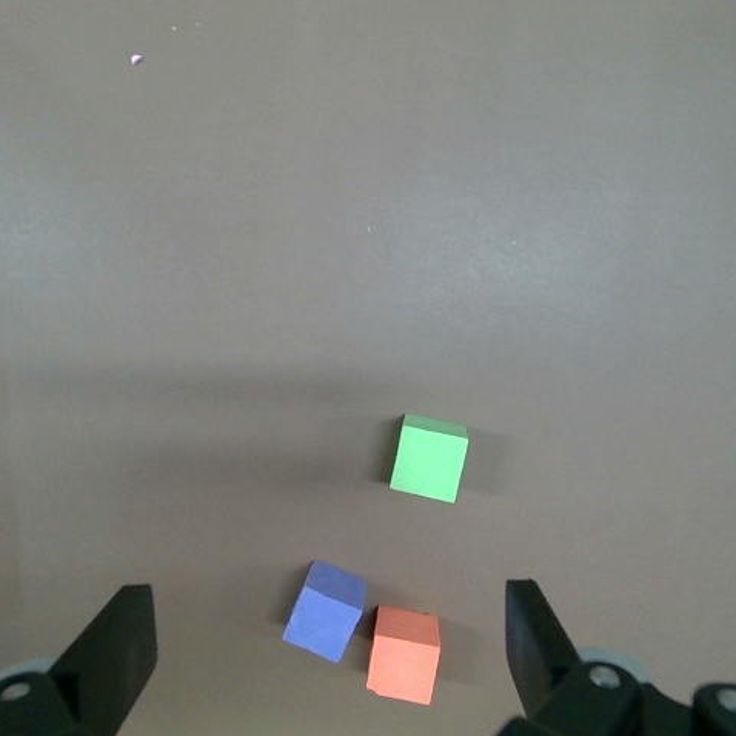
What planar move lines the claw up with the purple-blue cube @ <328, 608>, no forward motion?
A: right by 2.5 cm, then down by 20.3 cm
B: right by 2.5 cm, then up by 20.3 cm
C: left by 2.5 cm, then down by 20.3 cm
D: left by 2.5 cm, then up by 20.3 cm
C
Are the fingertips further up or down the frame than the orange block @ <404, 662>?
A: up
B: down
A
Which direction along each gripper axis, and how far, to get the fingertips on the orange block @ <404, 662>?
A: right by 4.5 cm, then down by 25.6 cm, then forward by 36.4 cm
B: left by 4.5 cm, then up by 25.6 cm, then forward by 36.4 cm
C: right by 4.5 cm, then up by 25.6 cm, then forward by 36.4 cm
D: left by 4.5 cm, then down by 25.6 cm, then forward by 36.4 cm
A
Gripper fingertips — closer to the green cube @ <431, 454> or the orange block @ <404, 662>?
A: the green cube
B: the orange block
A
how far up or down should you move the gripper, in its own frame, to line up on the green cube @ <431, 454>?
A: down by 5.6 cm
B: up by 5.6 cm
A
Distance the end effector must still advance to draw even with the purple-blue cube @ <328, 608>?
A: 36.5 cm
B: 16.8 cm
A
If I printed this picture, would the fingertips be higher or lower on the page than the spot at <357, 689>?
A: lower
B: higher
B
